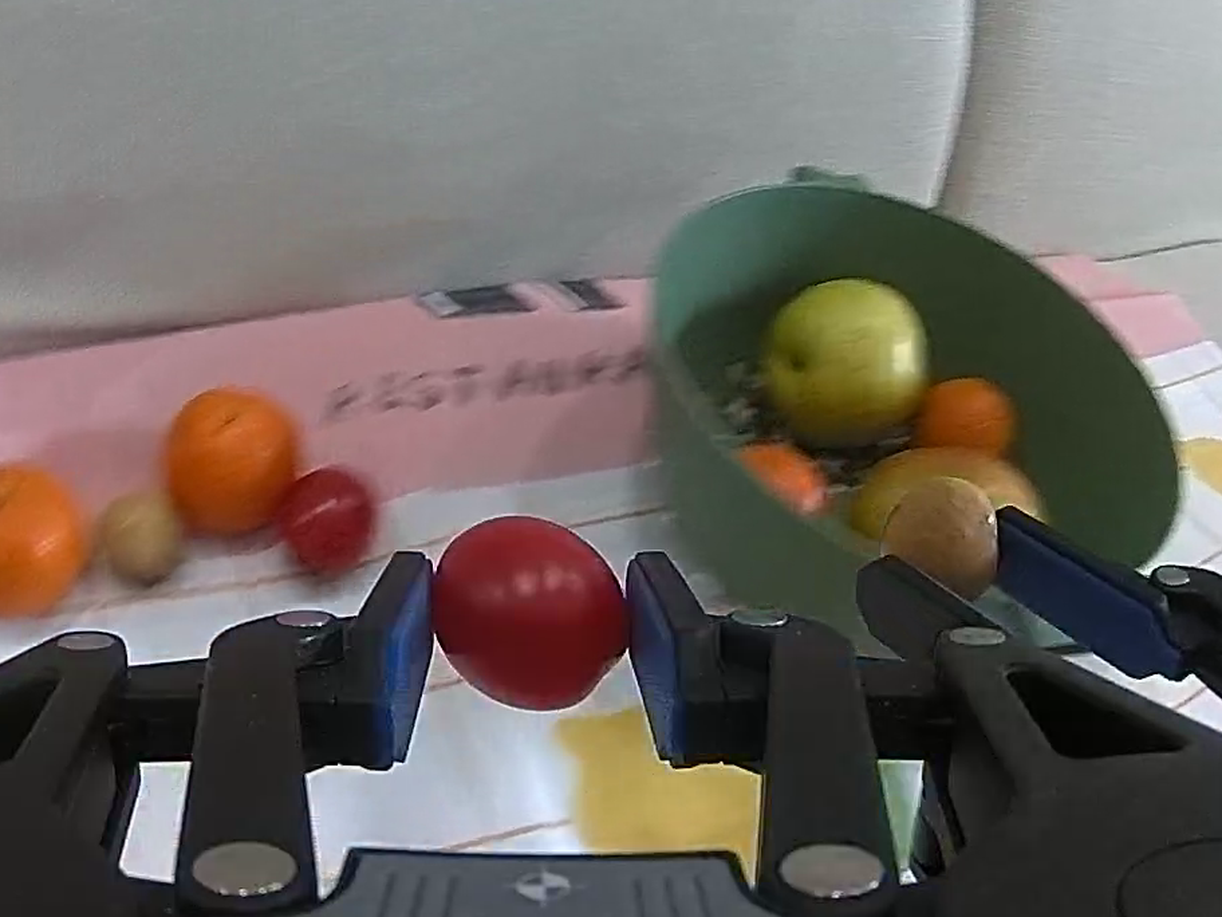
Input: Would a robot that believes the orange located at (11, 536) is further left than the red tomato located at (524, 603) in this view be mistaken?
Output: no
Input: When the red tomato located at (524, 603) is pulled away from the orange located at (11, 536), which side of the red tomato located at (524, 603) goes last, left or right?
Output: left
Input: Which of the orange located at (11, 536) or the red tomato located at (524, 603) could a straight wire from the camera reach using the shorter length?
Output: the red tomato
